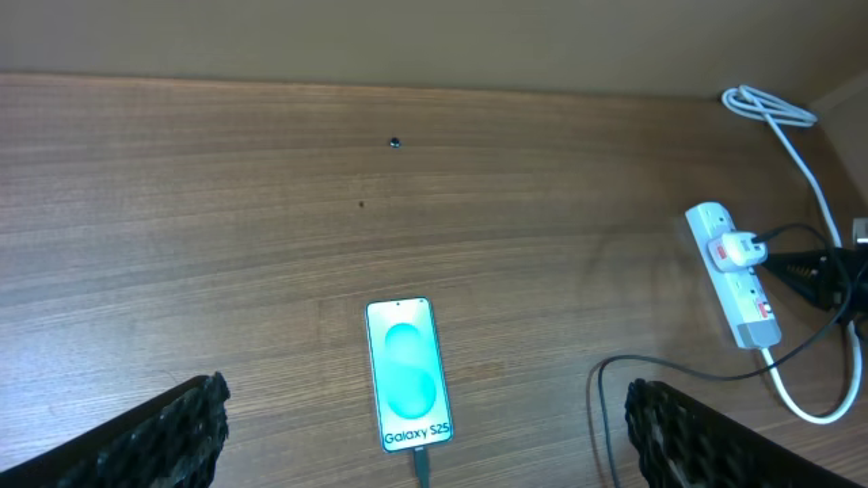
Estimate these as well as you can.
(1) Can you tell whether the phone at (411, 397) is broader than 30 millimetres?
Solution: yep
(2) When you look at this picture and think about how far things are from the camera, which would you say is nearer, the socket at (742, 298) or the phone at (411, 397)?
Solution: the phone
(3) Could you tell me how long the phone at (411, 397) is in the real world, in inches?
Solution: around 6 inches
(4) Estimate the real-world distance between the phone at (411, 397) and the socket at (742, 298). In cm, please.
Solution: around 46 centimetres
